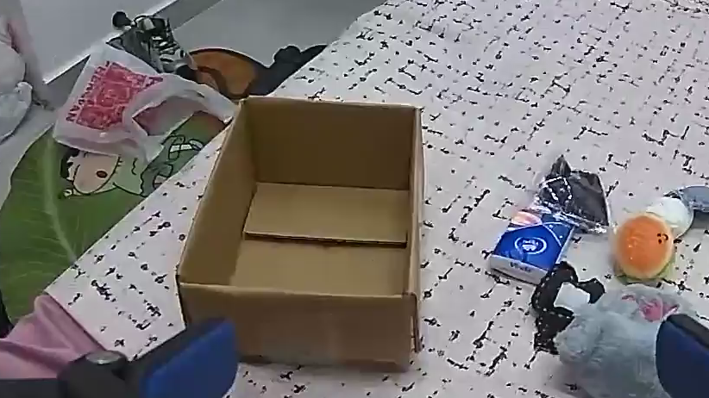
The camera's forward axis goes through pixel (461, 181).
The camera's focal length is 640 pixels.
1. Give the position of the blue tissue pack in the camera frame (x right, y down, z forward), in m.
(0.068, 0.058, 0.509)
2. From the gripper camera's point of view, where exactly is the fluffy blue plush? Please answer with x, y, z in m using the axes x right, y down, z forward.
(0.100, 0.115, 0.389)
